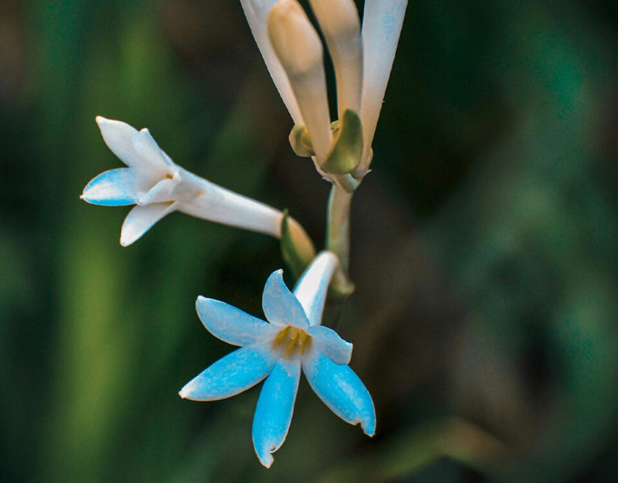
**Checking: how far is the flower stem from my camera right now?**
Approximately 211 mm.

**Would a 63 mm slot accommodate the blue-tipped white flower at pixel <282, 358> widthwise?**
Yes.

**How long is the delicate white petal at pixel <275, 409>?**
Approximately 20 mm.

**What's the green sepal at pixel <293, 250>'s width?**
Approximately 7 mm.

**The flower stem: how wide?**
Approximately 5 mm.

**Work out how far the delicate white petal at pixel <275, 409> is from the camera's viewpoint.**
Approximately 178 mm.

**Work out how far the blue-tipped white flower at pixel <282, 358> is from the camera's viewpoint.**
Approximately 189 mm.

